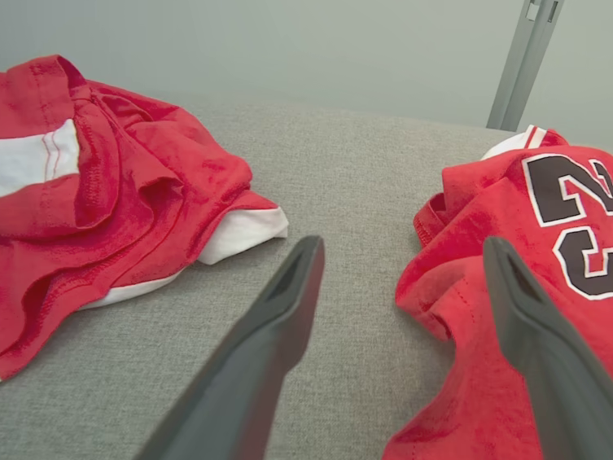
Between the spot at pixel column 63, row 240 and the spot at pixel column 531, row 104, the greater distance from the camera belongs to the spot at pixel column 531, row 104.
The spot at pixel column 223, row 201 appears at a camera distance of 0.23 m.
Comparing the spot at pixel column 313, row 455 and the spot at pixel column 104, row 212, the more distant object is the spot at pixel column 104, row 212.
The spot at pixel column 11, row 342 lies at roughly 0.20 m from the camera.
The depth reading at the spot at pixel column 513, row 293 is 0.08 m.
